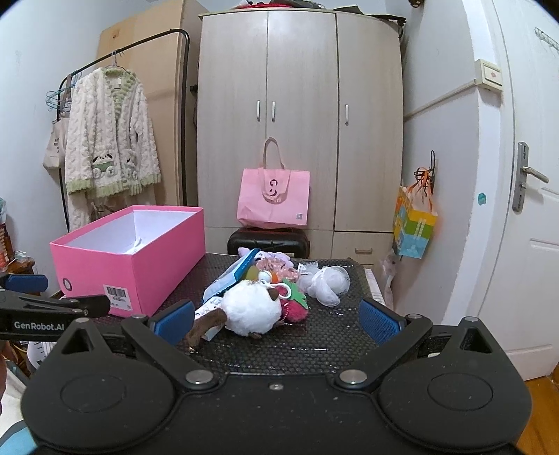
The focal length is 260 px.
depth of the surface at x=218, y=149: 121 cm
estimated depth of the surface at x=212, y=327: 33 cm
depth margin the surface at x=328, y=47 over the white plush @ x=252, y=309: 69 cm
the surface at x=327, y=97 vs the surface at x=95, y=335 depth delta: 104 cm
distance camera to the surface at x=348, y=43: 99 cm
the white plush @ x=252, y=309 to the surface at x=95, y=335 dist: 26 cm
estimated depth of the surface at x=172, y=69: 116 cm
